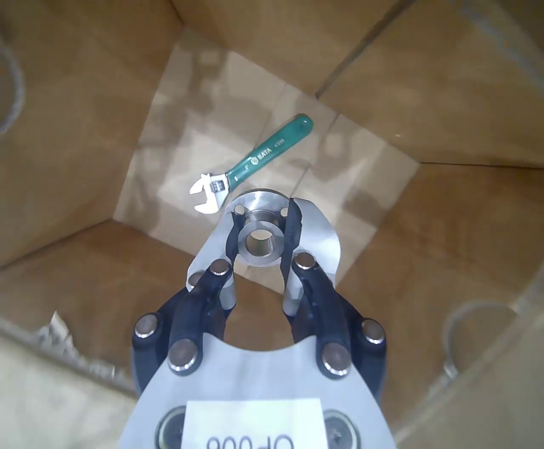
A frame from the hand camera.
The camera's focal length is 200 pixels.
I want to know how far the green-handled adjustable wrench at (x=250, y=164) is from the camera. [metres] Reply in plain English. The depth of the green-handled adjustable wrench at (x=250, y=164) is 0.222 m.
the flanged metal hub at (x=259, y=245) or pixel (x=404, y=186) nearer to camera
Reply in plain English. In the comparison between the flanged metal hub at (x=259, y=245) and pixel (x=404, y=186), the closer to the camera is the flanged metal hub at (x=259, y=245).
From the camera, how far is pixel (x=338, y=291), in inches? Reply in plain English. The estimated depth of pixel (x=338, y=291) from the camera is 10.2 in.
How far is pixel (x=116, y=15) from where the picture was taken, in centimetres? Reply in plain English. The depth of pixel (x=116, y=15) is 13.3 cm.
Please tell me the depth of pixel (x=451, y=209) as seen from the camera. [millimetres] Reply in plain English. From where the picture was taken, pixel (x=451, y=209) is about 169 mm away.
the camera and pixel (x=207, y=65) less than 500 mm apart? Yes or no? Yes
